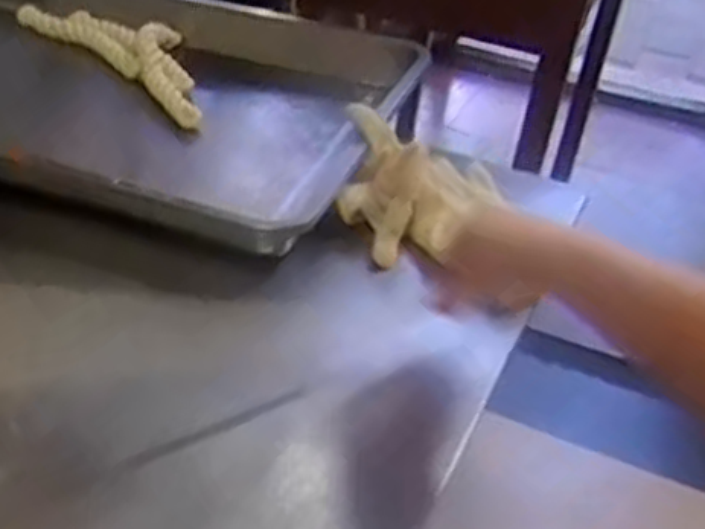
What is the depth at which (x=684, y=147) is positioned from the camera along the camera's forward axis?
102.77 inches

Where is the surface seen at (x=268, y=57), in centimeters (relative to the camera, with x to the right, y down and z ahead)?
(-9.4, -23.1, 110.8)

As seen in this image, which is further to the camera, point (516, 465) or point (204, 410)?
point (516, 465)

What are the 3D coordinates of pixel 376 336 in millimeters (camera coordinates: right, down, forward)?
(18, 56, 794)

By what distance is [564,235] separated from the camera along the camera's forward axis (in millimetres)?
600

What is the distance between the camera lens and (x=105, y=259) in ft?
2.772

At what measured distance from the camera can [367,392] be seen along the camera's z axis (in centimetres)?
67.2

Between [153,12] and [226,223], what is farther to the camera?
[153,12]

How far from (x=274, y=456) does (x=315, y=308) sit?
212mm

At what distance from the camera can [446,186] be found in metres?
0.869

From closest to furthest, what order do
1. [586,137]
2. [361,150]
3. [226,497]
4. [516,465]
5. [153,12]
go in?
[226,497] < [361,150] < [153,12] < [516,465] < [586,137]

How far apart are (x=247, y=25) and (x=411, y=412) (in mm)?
574

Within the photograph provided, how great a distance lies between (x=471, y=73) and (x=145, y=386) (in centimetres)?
227.7

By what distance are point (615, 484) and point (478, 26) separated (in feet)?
2.171

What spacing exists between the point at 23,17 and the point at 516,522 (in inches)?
36.13

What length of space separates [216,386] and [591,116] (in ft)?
6.923

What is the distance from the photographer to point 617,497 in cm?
144.8

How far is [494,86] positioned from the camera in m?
2.704

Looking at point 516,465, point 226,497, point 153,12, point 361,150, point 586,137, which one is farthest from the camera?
point 586,137

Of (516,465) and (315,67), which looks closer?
(315,67)

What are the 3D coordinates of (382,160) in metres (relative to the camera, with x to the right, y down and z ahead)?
(0.024, -0.088, 0.855)

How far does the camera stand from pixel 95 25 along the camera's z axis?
109.2 centimetres

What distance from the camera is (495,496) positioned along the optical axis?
140.9 cm
